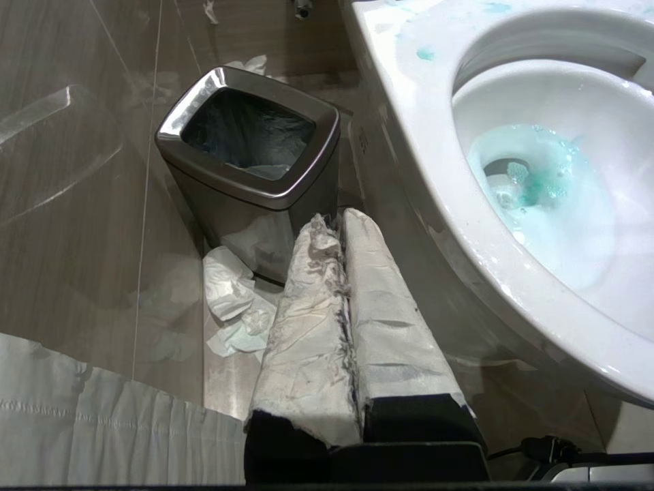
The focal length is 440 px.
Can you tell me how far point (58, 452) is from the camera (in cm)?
17.9

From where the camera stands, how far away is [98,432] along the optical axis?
214 millimetres

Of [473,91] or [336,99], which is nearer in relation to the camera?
[473,91]

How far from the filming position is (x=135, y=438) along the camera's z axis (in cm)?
25.6

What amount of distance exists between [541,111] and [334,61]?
566 millimetres

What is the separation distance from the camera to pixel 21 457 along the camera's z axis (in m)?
0.157

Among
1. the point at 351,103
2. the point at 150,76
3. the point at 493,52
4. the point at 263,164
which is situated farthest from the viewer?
the point at 351,103

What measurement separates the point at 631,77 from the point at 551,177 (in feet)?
0.468

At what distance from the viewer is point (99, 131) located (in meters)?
0.482

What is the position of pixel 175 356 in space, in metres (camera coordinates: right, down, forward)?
(-0.228, 0.167, 0.648)

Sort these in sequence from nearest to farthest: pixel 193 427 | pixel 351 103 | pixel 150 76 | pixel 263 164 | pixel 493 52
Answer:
pixel 193 427 → pixel 493 52 → pixel 150 76 → pixel 263 164 → pixel 351 103

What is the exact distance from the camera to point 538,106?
2.021 feet

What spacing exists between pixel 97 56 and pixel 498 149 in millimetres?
540

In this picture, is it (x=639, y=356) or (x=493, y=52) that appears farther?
(x=493, y=52)

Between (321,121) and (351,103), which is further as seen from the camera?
(351,103)

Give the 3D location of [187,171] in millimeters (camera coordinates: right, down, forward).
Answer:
(-193, -102, 602)

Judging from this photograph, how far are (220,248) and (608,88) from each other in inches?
24.99

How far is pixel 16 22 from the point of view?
354 mm

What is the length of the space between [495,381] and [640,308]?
34.2 centimetres

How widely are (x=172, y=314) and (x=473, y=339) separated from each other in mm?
517

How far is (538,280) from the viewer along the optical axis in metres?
0.377

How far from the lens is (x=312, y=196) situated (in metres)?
0.622

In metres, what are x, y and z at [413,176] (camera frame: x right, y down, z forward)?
(0.083, -0.068, 0.444)
